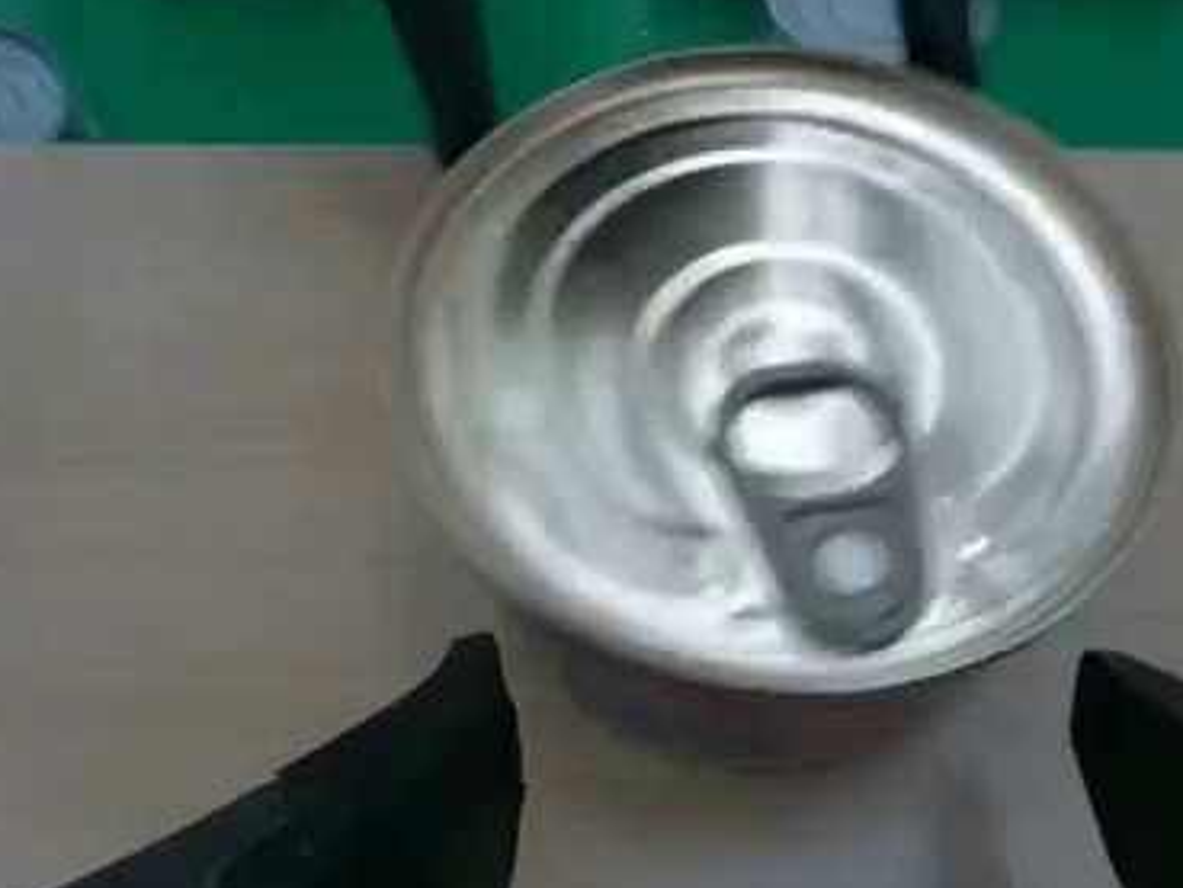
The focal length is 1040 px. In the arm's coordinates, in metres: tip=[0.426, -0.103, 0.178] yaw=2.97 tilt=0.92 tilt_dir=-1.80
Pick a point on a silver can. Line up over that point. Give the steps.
Silver can: pixel (787, 376)
Going straight down, the gripper lands at: (811, 689)
Gap right in the image ≈ -0.004 m
Gap up in the image ≈ 0.028 m
Image right, in the arm's axes = (cos(yaw), sin(yaw)) = (cos(2.97), sin(2.97)) = (-0.985, 0.171)
Image up, in the arm's axes = (-sin(yaw), cos(yaw)) = (-0.171, -0.985)
Move = gap right * image right + gap up * image up = -0.004 * (-0.985, 0.171) + 0.028 * (-0.171, -0.985) = (-0.001, -0.028) m
Target = tip + move = (0.426, -0.103) + (-0.001, -0.028) = (0.425, -0.131) m
Length of the move = sqrt((-0.001)^2 + (-0.028)^2) = 0.028 m
Lined up before the move (within 0.02 m)? 0.028 >= 0.02, so no
